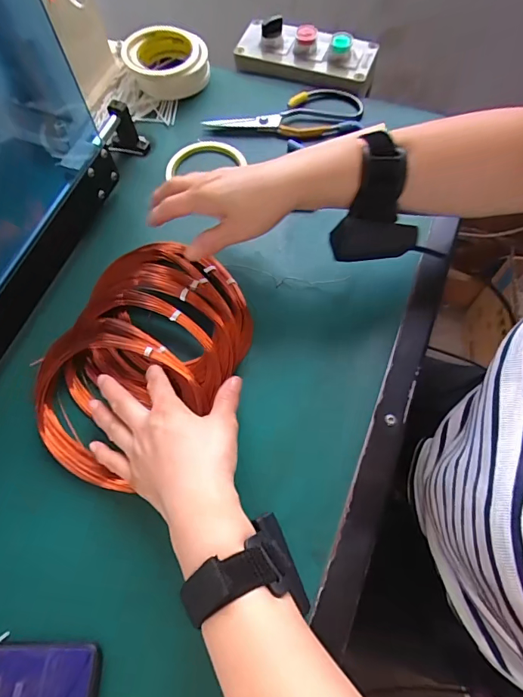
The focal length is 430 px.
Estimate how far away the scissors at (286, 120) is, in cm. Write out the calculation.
Opposite edges: (201, 124), (363, 109)
Real size across the line of sight ≈ 19.6 cm
Size in the image = √((363 − 201)² + (124 − 109)²) = 163 px
Depth = focal length × real size / size in the image = 430 × 19.6 / 163 = 51.7 cm
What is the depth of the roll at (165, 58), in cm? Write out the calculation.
Opposite edges: (122, 61), (209, 61)
Real size across the line of sight ≈ 11.0 cm
Size in the image = 209 − 122 = 87 px
Depth = focal length × real size / size in the image = 430 × 11.0 / 87 = 54.4 cm
